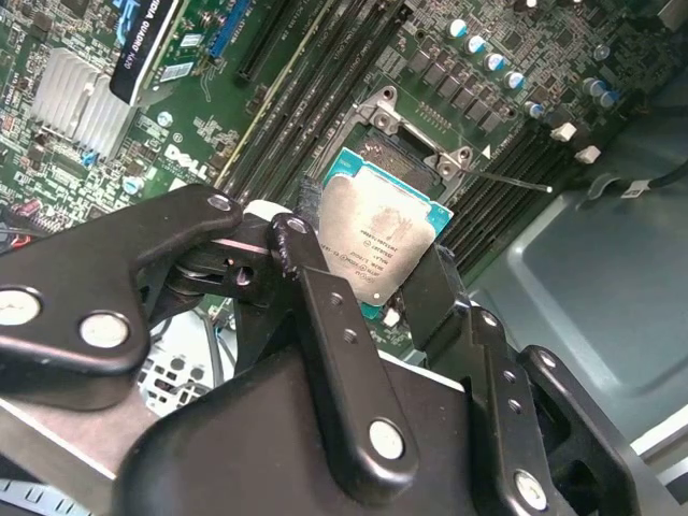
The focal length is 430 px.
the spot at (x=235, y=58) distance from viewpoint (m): 0.224
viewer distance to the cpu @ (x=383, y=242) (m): 0.147
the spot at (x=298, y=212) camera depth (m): 0.126
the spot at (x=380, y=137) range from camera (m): 0.241
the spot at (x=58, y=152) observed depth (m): 0.246
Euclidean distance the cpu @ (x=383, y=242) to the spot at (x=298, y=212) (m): 0.035
